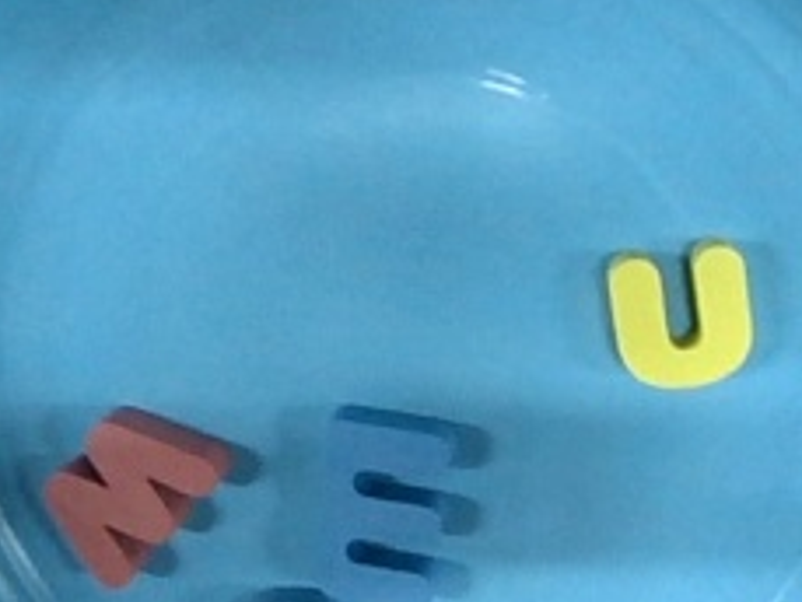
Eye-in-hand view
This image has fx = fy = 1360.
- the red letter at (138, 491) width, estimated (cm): 2.4
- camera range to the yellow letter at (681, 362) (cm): 23.4
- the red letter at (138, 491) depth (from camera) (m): 0.248
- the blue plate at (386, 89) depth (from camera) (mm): 232
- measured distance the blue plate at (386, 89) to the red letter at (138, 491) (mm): 87
